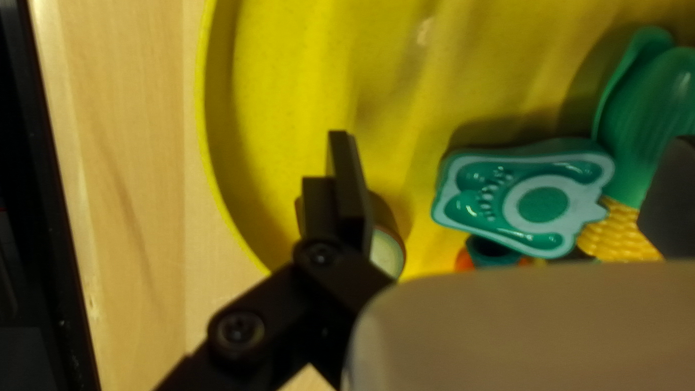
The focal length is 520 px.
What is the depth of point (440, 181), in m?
0.186
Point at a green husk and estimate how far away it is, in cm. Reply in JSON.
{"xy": [669, 103], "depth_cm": 15.9}
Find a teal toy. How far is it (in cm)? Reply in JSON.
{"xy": [541, 203], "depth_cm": 18.3}
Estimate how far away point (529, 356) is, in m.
0.065
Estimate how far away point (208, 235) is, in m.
0.211
